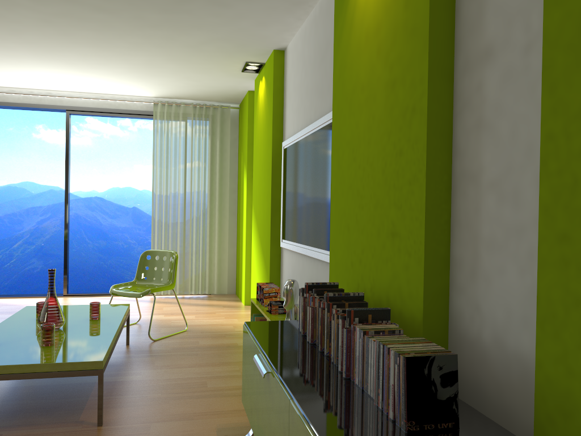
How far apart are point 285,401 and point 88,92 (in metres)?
5.89

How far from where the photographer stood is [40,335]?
3150mm

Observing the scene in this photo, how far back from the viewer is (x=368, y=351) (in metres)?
1.57

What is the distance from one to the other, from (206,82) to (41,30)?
6.33 ft

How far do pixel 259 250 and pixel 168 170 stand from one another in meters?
2.25

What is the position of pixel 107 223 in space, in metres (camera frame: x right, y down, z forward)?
(-4.55, 0.15, 12.51)

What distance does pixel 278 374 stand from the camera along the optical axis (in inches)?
69.0

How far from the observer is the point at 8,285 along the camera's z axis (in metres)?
11.7

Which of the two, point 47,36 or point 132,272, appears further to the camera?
point 132,272

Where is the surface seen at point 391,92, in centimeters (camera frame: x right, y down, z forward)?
(42, -52, 208)

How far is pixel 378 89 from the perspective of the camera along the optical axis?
7.24 feet

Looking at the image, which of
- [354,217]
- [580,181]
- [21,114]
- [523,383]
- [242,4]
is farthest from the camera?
[21,114]

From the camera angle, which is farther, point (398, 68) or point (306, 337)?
point (306, 337)

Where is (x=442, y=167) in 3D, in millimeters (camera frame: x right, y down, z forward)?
(542, -179, 1796)

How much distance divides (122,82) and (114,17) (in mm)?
2074

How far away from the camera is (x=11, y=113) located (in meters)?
11.6

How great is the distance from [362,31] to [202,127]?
15.3 ft

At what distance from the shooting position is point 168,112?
6699mm

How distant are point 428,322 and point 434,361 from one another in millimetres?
484

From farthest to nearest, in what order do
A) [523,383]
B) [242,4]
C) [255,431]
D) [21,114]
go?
[21,114] → [242,4] → [255,431] → [523,383]

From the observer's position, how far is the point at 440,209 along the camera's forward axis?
180cm

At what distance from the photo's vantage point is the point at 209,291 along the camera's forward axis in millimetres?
6824

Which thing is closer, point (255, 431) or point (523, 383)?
point (523, 383)
